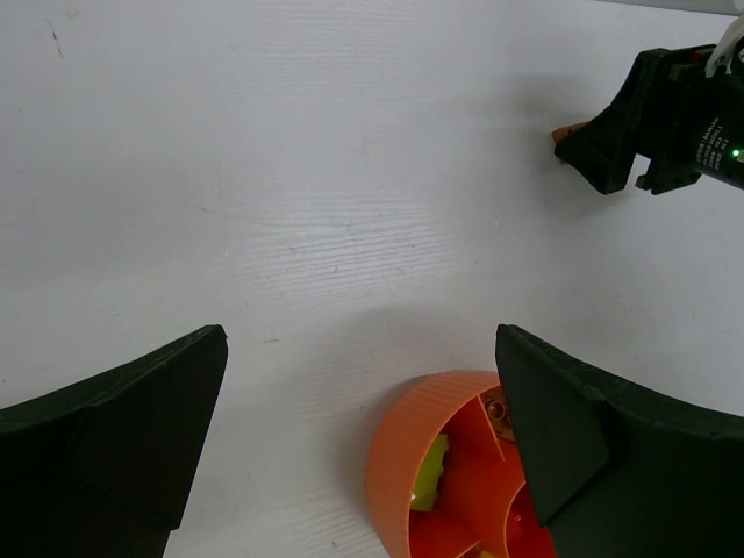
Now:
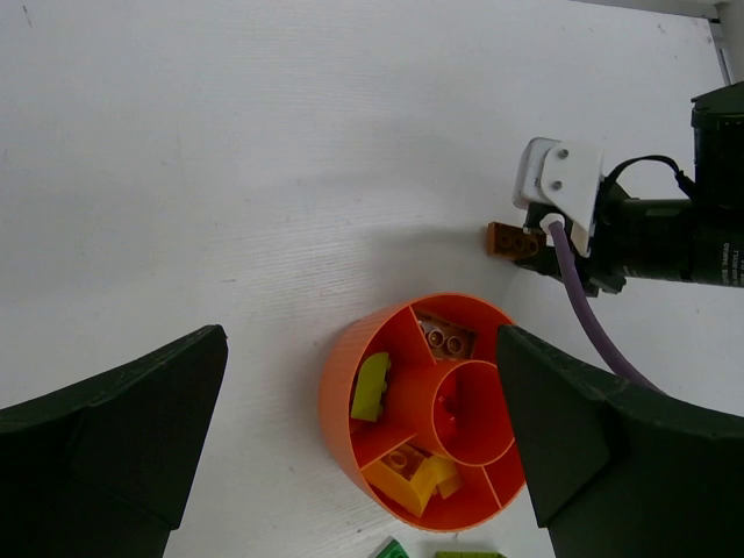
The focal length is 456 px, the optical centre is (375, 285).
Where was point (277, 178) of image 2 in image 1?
[326, 223]
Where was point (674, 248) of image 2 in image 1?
moved
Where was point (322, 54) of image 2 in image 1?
[378, 79]
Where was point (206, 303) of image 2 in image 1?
[247, 366]
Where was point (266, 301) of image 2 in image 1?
[312, 362]
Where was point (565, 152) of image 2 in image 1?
moved
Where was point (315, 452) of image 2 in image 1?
[359, 525]
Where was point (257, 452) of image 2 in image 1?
[298, 526]
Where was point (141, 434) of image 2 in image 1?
on the gripper
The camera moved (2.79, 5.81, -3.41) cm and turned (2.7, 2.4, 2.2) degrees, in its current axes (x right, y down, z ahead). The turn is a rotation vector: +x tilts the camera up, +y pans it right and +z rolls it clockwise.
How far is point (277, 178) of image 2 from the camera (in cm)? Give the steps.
Same point in image 1: (326, 223)
Lens distortion: small
Without the rotation = (326, 223) rotated by (-2.7, -2.4, -2.2) degrees = (305, 247)
Parallax in y = 247 - 178 = 69 px
Pixels from centre = 247 - 285 = -38 px
Depth = (focal length × move down - pixels from centre × move ahead) / parallax = (456 × 5.81 - (-38) × (-3.41)) / 69 = (2649.36 - 129.58) / 69 = 2519.78 / 69 = 36.5 cm
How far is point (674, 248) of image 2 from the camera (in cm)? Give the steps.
Same point in image 1: it moved, so can't triangulate
Depth by eye ≈ 29.0 cm
